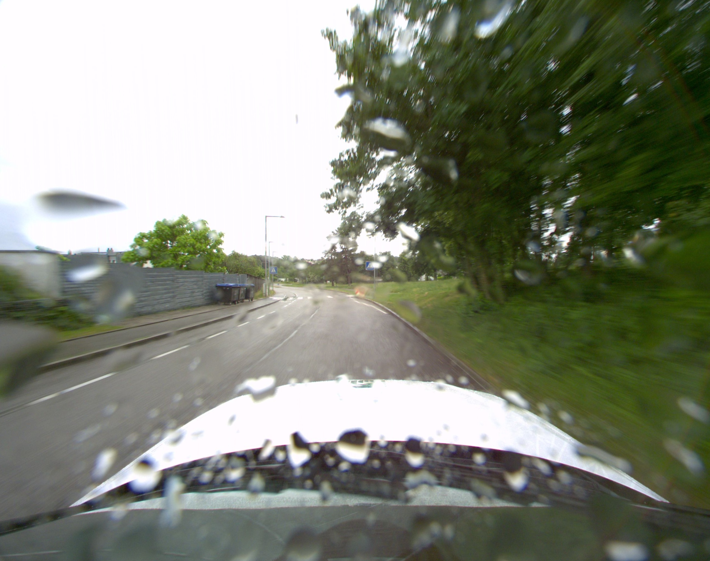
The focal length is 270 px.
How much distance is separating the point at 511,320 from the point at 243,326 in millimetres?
8428

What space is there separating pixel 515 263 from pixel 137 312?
1531cm

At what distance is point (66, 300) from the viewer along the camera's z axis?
7702 millimetres

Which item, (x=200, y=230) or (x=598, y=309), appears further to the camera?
(x=200, y=230)

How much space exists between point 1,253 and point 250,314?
7.71m

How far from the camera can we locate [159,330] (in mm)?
8328

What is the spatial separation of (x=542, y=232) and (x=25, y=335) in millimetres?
15105

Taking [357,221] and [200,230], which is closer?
[357,221]

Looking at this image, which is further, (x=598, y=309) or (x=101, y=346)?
(x=101, y=346)

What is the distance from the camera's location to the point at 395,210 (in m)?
8.04

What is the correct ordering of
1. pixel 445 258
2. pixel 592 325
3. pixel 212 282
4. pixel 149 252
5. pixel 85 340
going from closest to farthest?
pixel 592 325
pixel 85 340
pixel 212 282
pixel 149 252
pixel 445 258

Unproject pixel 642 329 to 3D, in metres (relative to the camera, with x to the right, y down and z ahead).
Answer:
(3.88, 0.69, 3.65)

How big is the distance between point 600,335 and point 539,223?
20.2 feet

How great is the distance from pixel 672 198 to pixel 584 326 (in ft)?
19.1

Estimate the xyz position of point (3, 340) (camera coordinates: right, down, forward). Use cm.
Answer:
(-832, 142, 620)

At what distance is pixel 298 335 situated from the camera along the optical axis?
760 centimetres

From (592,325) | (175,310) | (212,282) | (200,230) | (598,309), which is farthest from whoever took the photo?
(200,230)

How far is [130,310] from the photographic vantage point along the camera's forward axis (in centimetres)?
1046

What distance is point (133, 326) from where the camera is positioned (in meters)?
8.69

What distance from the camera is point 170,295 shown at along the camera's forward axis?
12767 mm

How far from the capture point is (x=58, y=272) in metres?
7.87

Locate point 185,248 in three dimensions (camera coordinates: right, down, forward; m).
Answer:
(-12.80, -2.17, 19.45)

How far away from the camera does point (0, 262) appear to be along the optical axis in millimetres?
7679
